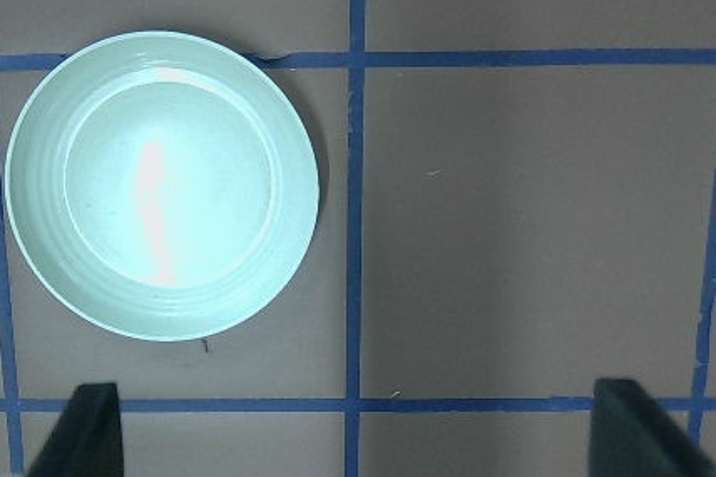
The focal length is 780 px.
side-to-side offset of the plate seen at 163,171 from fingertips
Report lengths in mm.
left by 107 millimeters
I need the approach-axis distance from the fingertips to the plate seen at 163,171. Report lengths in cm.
35.2 centimeters
